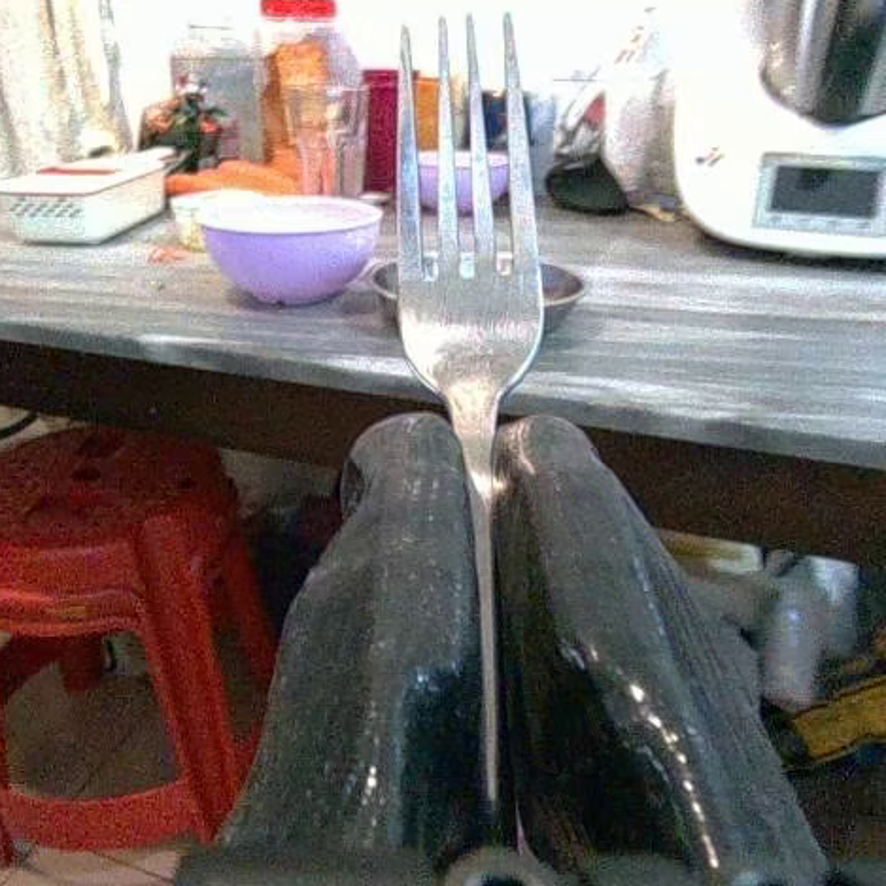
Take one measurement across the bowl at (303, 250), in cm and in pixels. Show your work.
Physical span ~ 12.1 cm
Edges: (208, 250), (373, 250)
Span in pixels = 373 - 208 = 165 px
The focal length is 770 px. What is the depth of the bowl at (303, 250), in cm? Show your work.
Depth = focal length * physical span / span in pixels = 770 * 12.1 / 165 = 56.5 cm
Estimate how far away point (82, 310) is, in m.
0.558
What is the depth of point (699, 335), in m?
0.518
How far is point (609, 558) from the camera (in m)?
0.066
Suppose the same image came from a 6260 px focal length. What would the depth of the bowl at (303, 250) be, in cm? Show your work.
Depth = focal length * physical span / span in pixels = 6260 * 12.1 / 165 = 459.1 cm
